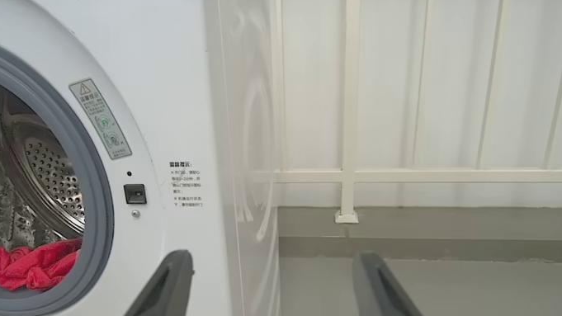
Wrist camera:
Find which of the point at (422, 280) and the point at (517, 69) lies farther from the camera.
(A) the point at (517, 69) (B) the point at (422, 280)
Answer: A
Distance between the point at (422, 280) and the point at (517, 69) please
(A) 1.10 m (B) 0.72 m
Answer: B
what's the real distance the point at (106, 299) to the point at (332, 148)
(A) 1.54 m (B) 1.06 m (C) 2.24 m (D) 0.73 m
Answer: B
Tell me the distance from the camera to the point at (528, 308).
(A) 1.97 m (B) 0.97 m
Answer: B
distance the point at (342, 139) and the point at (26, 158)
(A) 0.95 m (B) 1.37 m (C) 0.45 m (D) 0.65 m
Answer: A
